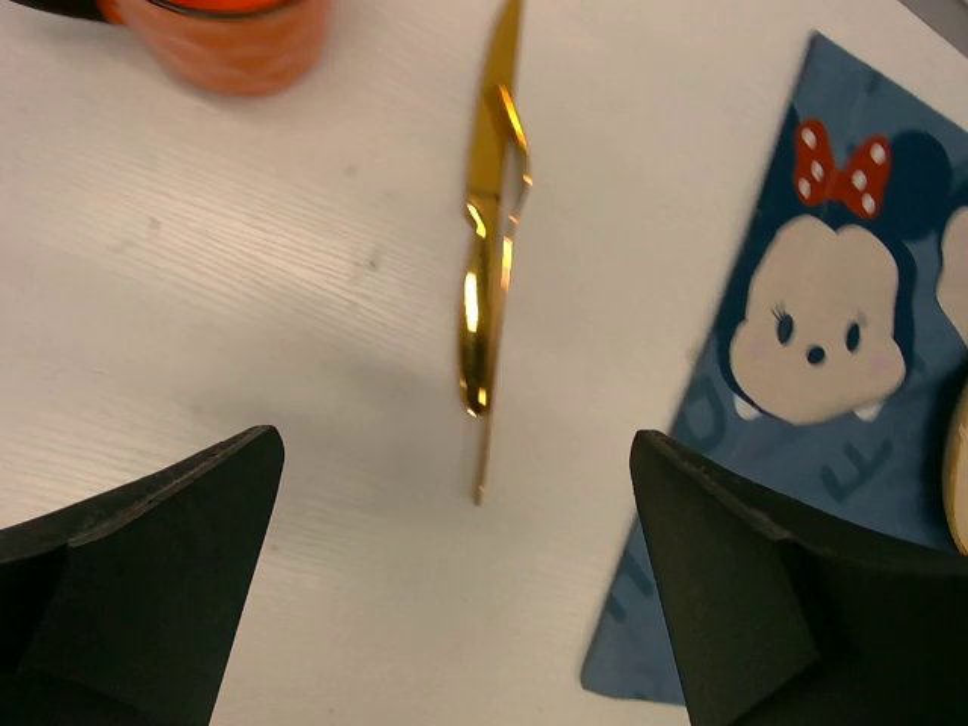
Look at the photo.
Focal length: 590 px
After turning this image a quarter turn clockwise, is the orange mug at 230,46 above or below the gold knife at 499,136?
Above
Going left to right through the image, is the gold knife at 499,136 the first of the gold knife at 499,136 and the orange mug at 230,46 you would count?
No
